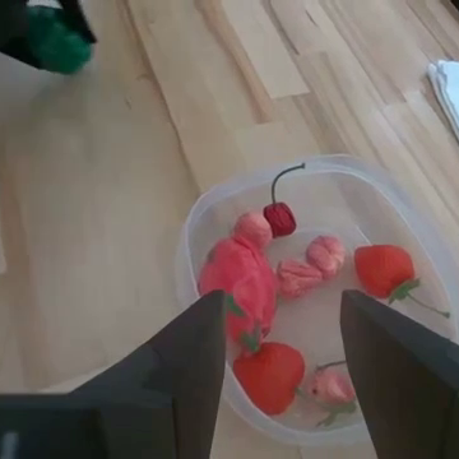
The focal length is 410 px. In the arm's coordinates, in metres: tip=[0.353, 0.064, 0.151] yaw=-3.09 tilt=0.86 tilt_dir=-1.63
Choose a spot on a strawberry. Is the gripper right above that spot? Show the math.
Strawberry: at (269, 370)
Going straight down, the gripper lands at: (238, 381)
Offset right in the image ≈ 0.017 m
Offset up in the image ≈ 0.005 m
Image right, in the arm's axes = (cos(yaw), sin(yaw)) = (cos(-3.09), sin(-3.09)) = (-0.999, -0.052)
Image up, in the arm's axes = (-sin(yaw), cos(yaw)) = (0.052, -0.999)
Move = offset right × image right + offset up × image up = 0.017 × (-0.999, -0.052) + 0.005 × (0.052, -0.999) = (-0.017, -0.006) m
New position = tip + move = (0.353, 0.064) + (-0.017, -0.006) = (0.336, 0.058) m
Length of the move = √((-0.017)² + (-0.006)²) = 0.018 m
Lined up (within 0.02 m)? 0.018 < 0.02, so yes
